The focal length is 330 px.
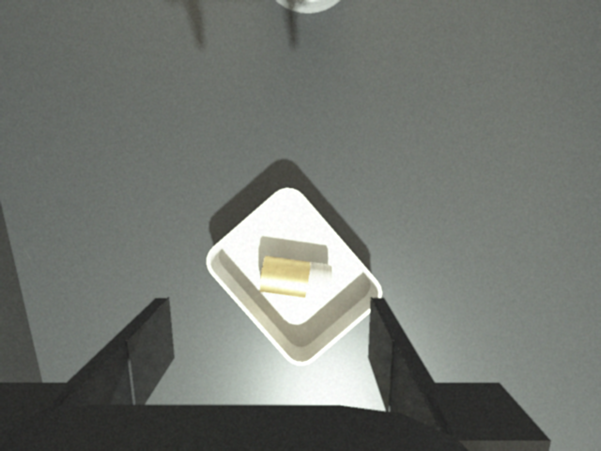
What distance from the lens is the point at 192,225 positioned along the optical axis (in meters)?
0.312

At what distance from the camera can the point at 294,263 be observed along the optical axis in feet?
0.939

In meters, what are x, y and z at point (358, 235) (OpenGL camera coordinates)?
(0.056, -0.009, -0.313)

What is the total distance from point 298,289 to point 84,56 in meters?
0.293

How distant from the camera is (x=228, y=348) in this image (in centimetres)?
31.6

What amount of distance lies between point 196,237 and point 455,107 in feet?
0.906

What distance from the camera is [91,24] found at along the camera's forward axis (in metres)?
0.303

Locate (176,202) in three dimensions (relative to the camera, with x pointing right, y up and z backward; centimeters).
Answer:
(-11.9, 2.2, -31.1)

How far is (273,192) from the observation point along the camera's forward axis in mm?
311

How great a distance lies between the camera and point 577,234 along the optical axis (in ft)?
1.035

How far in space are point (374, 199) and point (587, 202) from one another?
20.6cm

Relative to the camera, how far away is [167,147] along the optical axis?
1.012 ft

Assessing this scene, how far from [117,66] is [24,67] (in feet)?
0.283

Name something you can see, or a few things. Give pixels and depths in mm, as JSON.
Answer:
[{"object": "battery", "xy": [296, 278], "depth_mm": 278}, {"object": "tray", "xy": [296, 241], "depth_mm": 310}]

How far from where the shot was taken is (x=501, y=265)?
1.037ft
